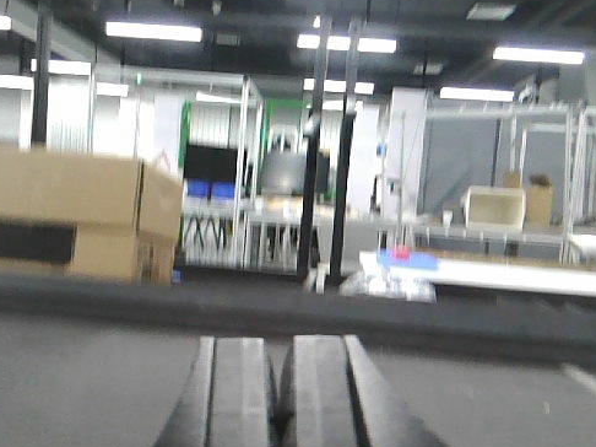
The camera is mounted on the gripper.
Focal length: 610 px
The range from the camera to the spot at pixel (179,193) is 121.0 cm.
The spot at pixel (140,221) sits 104.5 cm from the camera.
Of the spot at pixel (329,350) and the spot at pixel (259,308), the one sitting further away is the spot at pixel (259,308).
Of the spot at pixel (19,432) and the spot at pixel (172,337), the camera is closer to the spot at pixel (19,432).
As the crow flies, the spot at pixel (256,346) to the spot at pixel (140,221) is 97.6 cm.
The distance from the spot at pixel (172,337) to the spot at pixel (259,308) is 14.5 cm.
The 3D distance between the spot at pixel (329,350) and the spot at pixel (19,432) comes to 58.5 cm.
